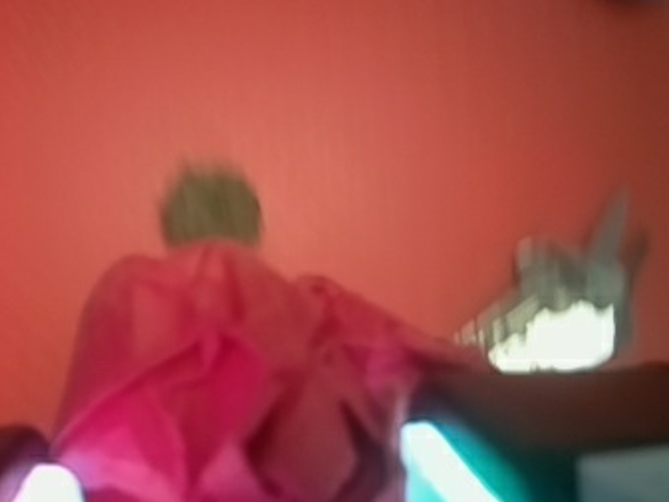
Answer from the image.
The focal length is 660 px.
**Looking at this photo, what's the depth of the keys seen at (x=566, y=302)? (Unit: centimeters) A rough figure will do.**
About 26 cm.

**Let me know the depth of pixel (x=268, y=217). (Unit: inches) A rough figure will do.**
Its depth is about 10 in.

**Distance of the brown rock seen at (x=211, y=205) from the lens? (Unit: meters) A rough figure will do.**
The camera is 0.25 m from the brown rock seen at (x=211, y=205).

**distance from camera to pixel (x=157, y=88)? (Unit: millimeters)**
Pixel (x=157, y=88) sits about 247 mm away.

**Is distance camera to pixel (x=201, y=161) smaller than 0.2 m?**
No.

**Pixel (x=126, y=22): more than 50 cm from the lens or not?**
No.

